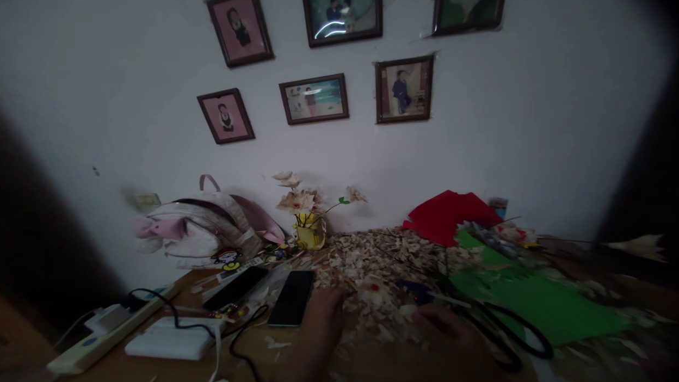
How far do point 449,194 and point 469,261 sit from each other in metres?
0.268

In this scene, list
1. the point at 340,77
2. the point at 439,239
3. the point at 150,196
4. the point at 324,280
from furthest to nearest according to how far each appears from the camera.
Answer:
1. the point at 150,196
2. the point at 439,239
3. the point at 340,77
4. the point at 324,280

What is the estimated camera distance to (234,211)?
538 mm

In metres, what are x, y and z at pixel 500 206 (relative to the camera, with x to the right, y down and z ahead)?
(0.518, 0.065, 0.559)

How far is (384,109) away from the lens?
0.514 meters

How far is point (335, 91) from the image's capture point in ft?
1.670

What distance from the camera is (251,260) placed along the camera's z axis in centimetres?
54.5

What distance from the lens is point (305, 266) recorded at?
1.707 feet

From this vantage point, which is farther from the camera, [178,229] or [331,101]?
[331,101]

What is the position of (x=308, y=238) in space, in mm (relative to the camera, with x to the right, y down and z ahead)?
(-107, 216, 582)

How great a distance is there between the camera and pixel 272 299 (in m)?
0.398

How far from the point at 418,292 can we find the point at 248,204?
2.097 ft

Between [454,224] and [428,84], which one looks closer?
[428,84]

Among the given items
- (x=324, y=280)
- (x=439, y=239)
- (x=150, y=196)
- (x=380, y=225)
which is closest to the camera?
(x=324, y=280)

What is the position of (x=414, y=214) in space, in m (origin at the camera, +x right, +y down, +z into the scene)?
(0.263, 0.112, 0.606)

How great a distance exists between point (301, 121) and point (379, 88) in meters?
0.263

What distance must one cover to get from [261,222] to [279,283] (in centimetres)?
33.0

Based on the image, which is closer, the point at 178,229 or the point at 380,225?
the point at 178,229

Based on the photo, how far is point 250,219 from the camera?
0.675m

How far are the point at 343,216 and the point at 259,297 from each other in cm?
39.6

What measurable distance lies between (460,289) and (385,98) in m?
0.682

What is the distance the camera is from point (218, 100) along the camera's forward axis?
0.559 meters

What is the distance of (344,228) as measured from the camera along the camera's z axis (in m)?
0.684
